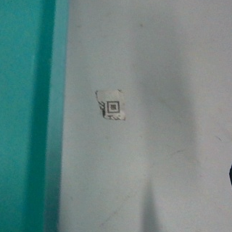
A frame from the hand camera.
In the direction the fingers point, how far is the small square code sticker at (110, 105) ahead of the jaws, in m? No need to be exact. 0.07 m
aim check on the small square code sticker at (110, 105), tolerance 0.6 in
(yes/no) No
